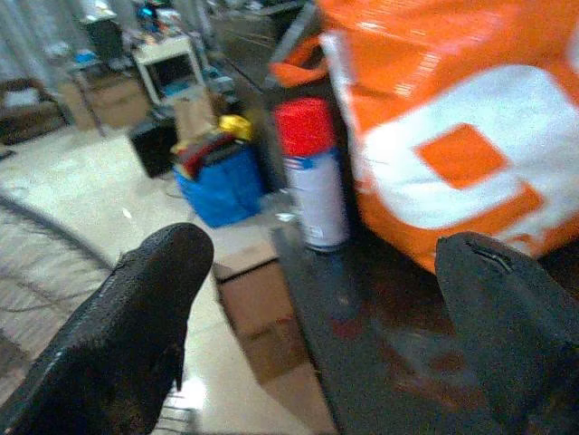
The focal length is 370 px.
farther object (the point at (183, 323) | the point at (315, 164)): The point at (315, 164).
the point at (143, 300) z distance from camera: 0.068 m.
direct distance the point at (143, 300)–the point at (354, 361): 0.327 m.
depth order the point at (354, 361) vs the point at (313, 281) - farther: The point at (313, 281).
camera depth of the point at (486, 220): 0.324 m.
the point at (497, 217) distance from viewpoint: 0.323 m.
